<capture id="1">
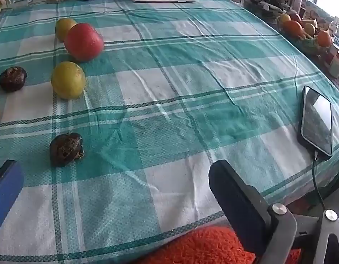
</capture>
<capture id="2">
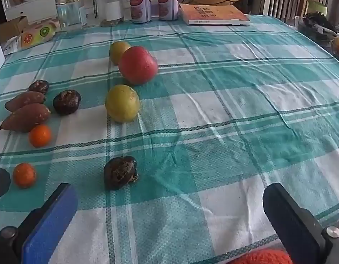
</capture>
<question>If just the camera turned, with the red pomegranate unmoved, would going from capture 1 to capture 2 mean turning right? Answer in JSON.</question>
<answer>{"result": "no"}</answer>
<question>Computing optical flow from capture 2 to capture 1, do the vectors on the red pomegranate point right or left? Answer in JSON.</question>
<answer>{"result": "left"}</answer>
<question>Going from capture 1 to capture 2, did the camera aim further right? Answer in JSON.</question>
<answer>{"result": "no"}</answer>
